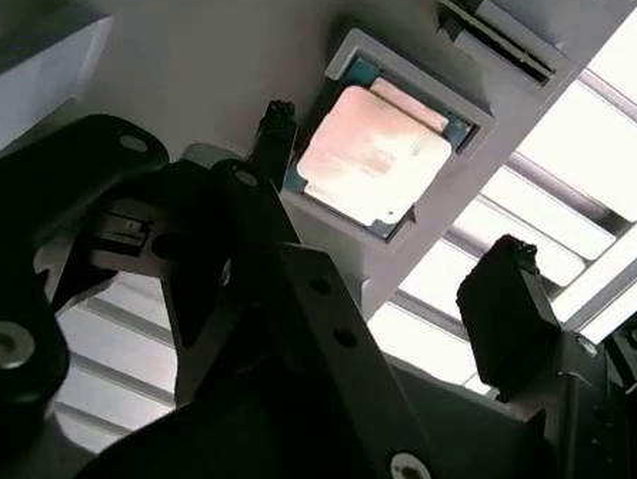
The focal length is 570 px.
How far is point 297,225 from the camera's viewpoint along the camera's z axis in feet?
0.744

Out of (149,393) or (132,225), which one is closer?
(132,225)

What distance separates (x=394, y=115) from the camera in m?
0.185

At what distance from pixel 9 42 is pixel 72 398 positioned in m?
0.209

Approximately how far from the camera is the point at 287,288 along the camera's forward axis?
0.084 m

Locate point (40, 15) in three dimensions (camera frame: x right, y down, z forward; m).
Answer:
(-0.091, -0.074, 0.190)

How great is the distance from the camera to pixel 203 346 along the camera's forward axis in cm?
10.2

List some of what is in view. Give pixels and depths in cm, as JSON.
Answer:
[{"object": "cpu", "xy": [374, 156], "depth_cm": 19.3}, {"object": "pale nest", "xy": [354, 53], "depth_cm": 17.9}]

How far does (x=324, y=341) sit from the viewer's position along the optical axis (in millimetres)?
76

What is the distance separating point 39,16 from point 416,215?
0.148 m

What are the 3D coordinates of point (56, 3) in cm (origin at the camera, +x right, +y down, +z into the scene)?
(-8.5, -7.7, 18.7)

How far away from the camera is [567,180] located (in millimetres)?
217

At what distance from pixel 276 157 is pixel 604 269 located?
0.571 ft

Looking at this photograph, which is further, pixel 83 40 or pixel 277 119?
pixel 83 40

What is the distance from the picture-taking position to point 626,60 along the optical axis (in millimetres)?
189

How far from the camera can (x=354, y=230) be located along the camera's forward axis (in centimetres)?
21.3

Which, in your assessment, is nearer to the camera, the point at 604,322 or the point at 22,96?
the point at 22,96

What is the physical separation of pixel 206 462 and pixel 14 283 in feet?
0.103
